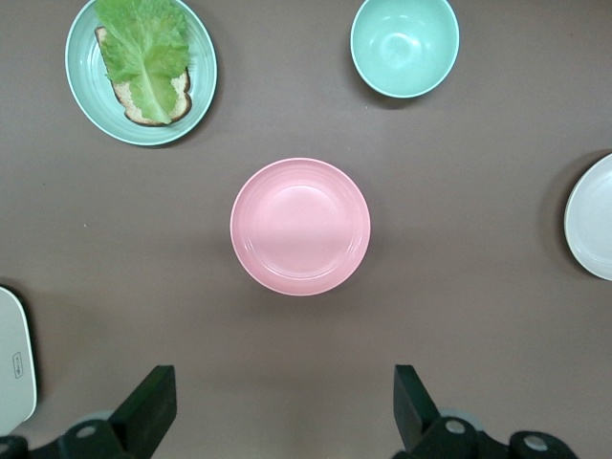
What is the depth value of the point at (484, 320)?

The range from the camera to the point at (484, 320) is 56.9 centimetres.

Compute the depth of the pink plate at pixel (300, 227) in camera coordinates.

Measured from the camera, the pink plate at pixel (300, 227) is 54.4 centimetres away.

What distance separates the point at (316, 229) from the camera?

Looking through the camera, the point at (316, 229) is about 54.4 centimetres away.

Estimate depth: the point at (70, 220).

The picture puts the point at (70, 220) at a depth of 54.4 centimetres.

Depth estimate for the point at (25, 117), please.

The distance between the lens and the point at (25, 117) is 51.8 centimetres.

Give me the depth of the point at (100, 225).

In camera coordinates, the point at (100, 225) has a depth of 54.5 centimetres.

